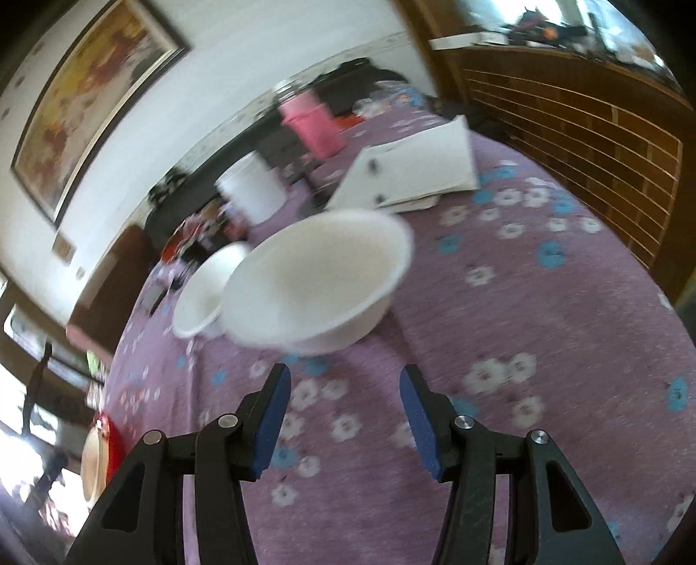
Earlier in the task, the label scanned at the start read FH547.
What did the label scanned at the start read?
FH547

At what distance from the camera does the spot at x=364, y=76 appear? Give it in millimeters. Digits only.
1035

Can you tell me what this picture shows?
A two-fingered gripper reaches over a table with a purple flowered cloth, where white bowls, papers and other household items are laid out.

distance the spot at x=439, y=407 and the pink bottle at x=313, y=122
Give it in millimeters. Digits only.
501

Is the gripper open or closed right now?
The gripper is open.

What is the depth value of the pink bottle at x=313, y=122? Give it in millimeters. Digits only.
413

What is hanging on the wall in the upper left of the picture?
It is a framed painting.

